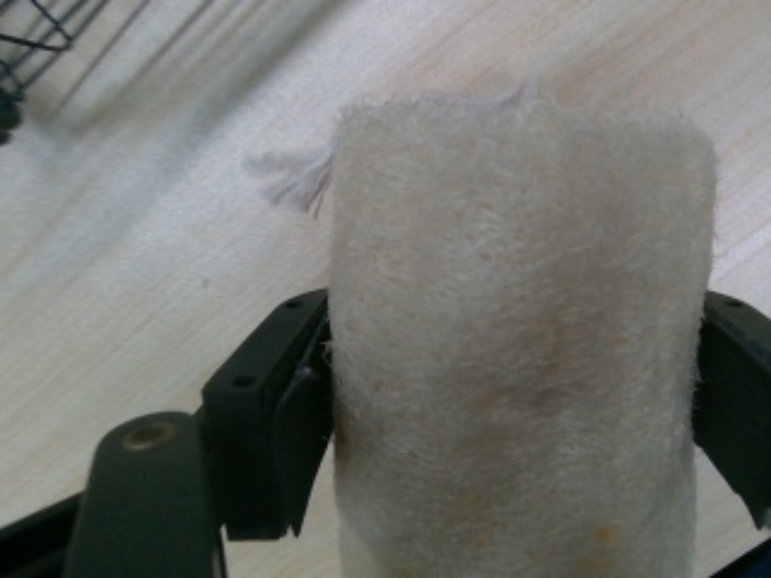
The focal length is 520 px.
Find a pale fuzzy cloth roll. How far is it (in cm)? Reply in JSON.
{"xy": [524, 210], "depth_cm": 6.7}
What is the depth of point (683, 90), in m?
0.115
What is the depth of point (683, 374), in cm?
8.0
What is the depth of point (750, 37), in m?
0.113
